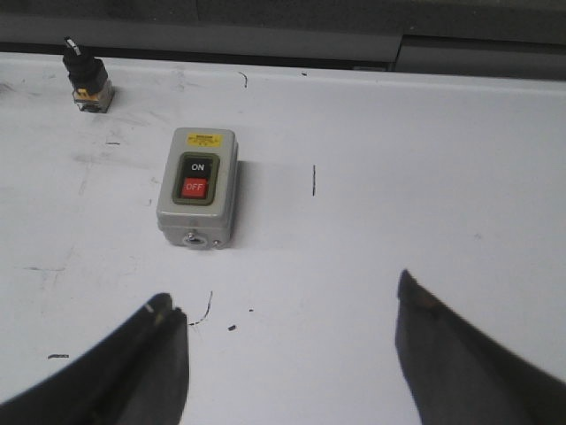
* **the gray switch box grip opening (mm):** 59
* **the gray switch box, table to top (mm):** 54
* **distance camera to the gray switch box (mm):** 344
